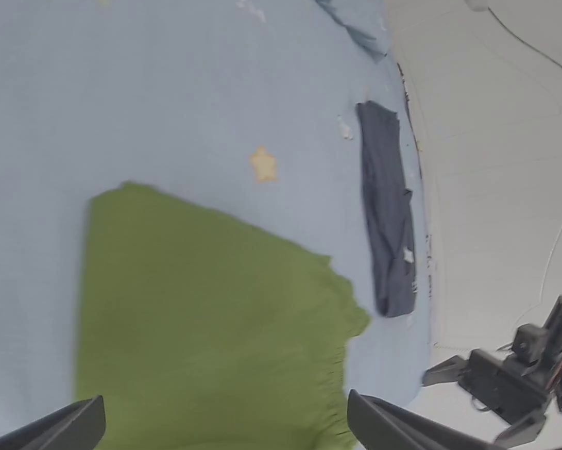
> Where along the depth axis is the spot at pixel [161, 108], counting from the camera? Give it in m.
Seen from the camera, the spot at pixel [161, 108] lies at a depth of 0.191 metres.
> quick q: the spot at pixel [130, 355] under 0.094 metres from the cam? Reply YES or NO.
NO.
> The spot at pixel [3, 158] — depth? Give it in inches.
The distance from the camera to the spot at pixel [3, 158] is 4.0 inches.
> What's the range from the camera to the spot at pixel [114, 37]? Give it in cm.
From where the picture was taken, the spot at pixel [114, 37] is about 16.7 centimetres away.
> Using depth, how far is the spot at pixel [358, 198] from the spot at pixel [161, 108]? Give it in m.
The straight-line distance between the spot at pixel [358, 198] and the spot at pixel [161, 108] is 0.324 metres.
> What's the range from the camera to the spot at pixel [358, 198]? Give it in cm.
The depth of the spot at pixel [358, 198] is 43.0 centimetres.
